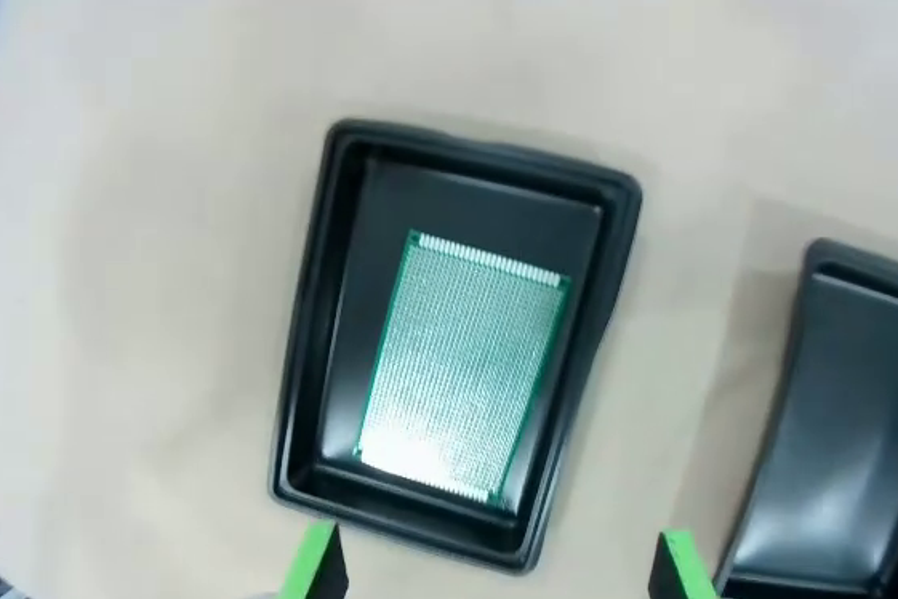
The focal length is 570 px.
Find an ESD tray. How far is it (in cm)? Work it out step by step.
Pixel: (306, 324)
Edges: (294, 304), (588, 377)
Apparent span = sqrt((588 - 294)^2 + (377 - 304)^2) = 303 px
Real span: about 13.5 cm
Depth = focal length * real span / apparent span = 570 * 13.5 / 303 = 25.4 cm
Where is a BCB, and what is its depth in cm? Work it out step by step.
Pixel: (460, 370)
Edges: (422, 483), (492, 253)
Apparent span = sqrt((492 - 422)^2 + (483 - 253)^2) = 240 px
Real span: about 12.2 cm
Depth = focal length * real span / apparent span = 570 * 12.2 / 240 = 29.0 cm
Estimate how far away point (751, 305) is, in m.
0.251
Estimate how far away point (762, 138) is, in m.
0.233
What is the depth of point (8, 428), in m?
0.341
